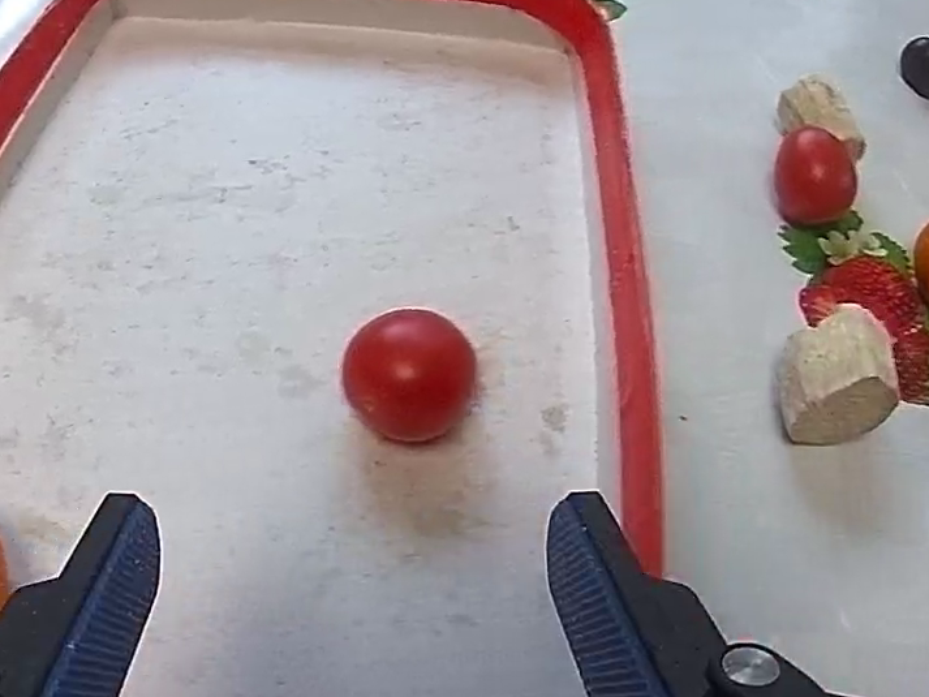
> Does the red-rimmed tray at [619, 227] come after or before the image centre in a right-to-left scan?
before
> For someone standing behind the camera and looking the same way, is the red-rimmed tray at [619, 227] to their right or left?
right
